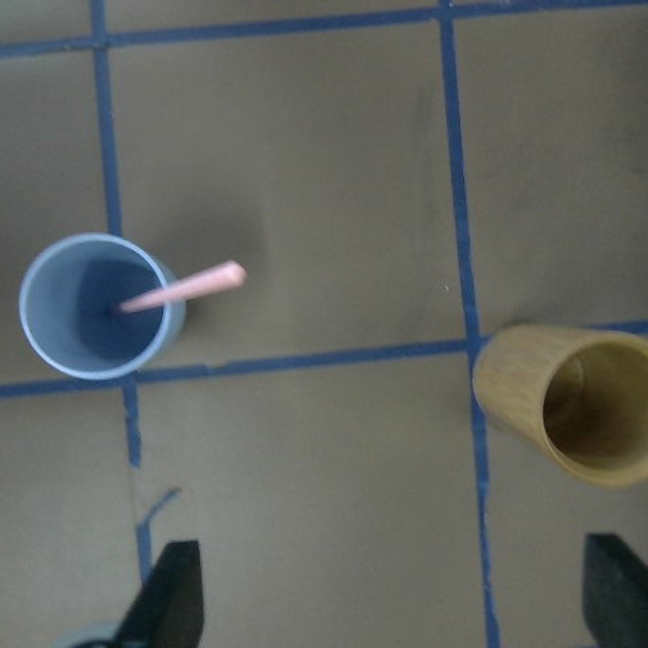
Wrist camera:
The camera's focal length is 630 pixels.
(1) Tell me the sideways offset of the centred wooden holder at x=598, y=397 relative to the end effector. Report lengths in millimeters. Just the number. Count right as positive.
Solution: +156
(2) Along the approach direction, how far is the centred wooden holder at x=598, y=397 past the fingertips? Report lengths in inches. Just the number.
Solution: 9.9
